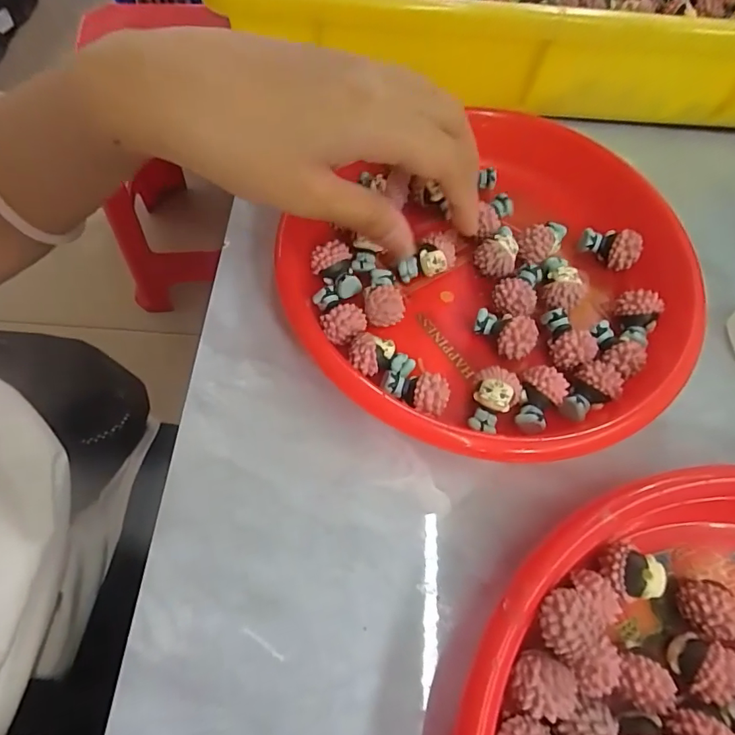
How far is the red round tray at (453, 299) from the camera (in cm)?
22.9
